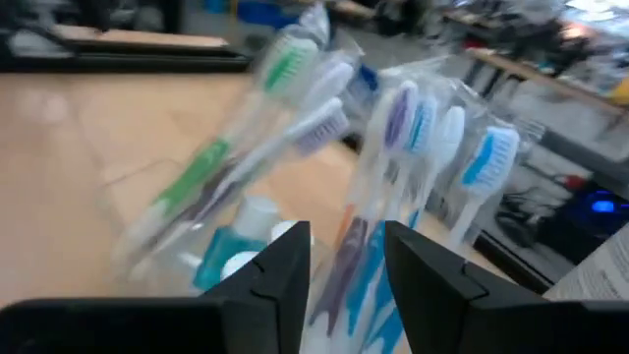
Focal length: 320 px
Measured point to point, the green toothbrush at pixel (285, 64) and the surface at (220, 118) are 28.5 cm apart.
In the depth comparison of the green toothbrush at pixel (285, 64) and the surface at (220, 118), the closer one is the green toothbrush at pixel (285, 64).
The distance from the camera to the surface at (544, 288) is 31.5 cm.
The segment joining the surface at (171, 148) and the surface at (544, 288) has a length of 41.4 cm.
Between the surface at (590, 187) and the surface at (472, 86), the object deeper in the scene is the surface at (472, 86).
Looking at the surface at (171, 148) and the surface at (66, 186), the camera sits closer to the surface at (66, 186).
